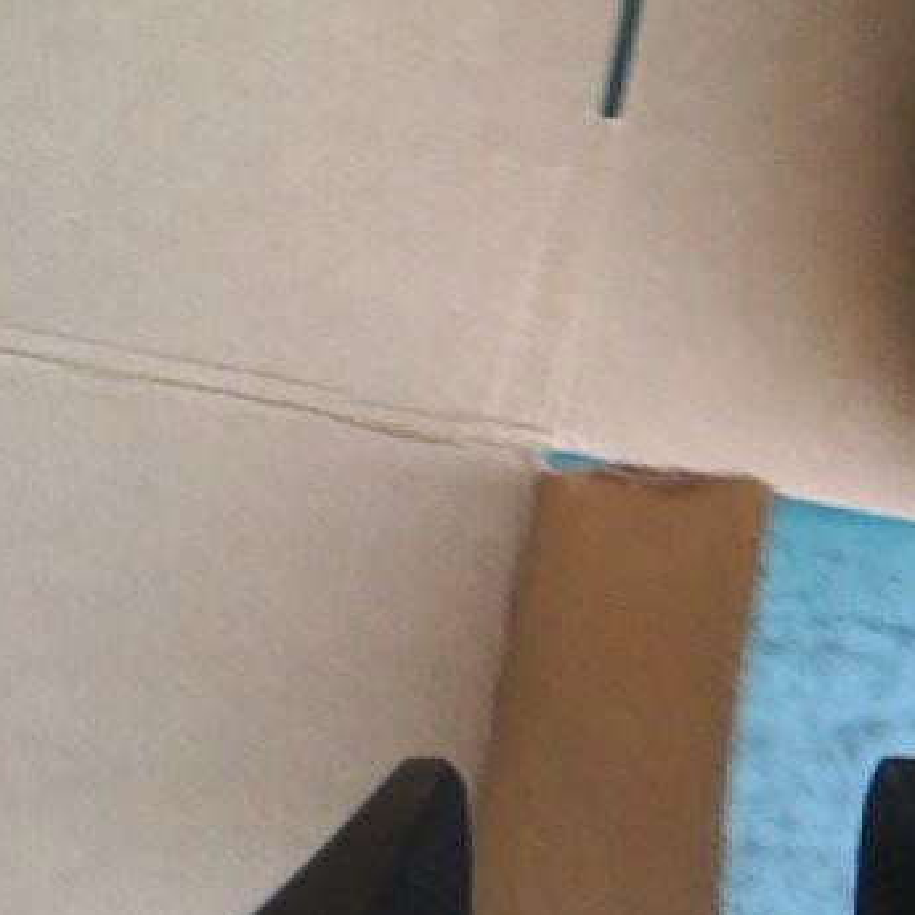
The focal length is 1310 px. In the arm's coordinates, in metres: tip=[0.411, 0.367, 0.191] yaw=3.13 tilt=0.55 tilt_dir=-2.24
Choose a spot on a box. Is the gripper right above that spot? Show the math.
Box: pixel (226, 266)
Going straight down, the gripper lands at: (436, 735)
Gap right in the image ≈ -0.036 m
Gap up in the image ≈ 0.075 m
Image right, in the arm's axes = (cos(yaw), sin(yaw)) = (cos(3.13), sin(3.13)) = (-1.000, 0.012)
Image up, in the arm's axes = (-sin(yaw), cos(yaw)) = (-0.012, -1.000)
Move = gap right · image right + gap up · image up = -0.036 · (-1.000, 0.012) + 0.075 · (-0.012, -1.000) = (0.035, -0.075) m
Goal = tip + move = (0.411, 0.367) + (0.035, -0.075) = (0.446, 0.292) m
Length of the move = √(0.035² + (-0.075)²) = 0.083 m
Lined up (within 0.02 m)? 0.083 ≥ 0.02, so no
